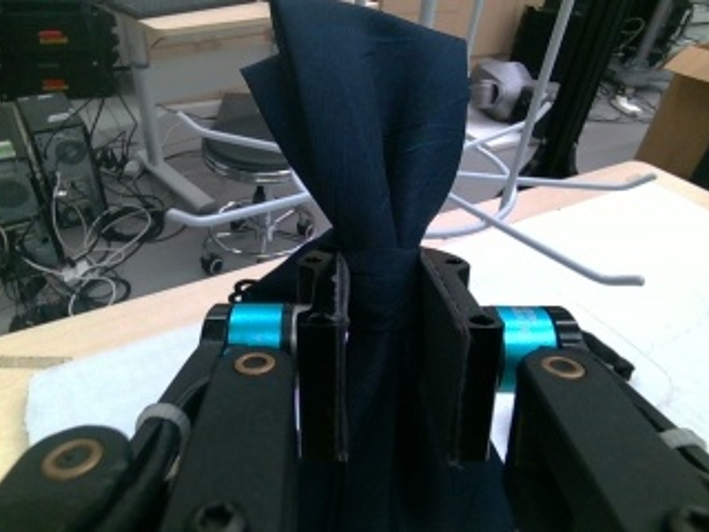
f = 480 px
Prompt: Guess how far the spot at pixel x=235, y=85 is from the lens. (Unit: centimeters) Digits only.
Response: 187.5

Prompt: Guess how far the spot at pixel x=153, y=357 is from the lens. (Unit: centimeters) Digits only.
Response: 37.5

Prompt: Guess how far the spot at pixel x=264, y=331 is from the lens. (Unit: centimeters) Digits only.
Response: 8.4

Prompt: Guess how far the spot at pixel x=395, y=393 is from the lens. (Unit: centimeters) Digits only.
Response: 10.4

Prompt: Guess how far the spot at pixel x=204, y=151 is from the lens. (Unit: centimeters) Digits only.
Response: 117.2

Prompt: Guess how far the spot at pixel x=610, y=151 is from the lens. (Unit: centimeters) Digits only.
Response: 244.3

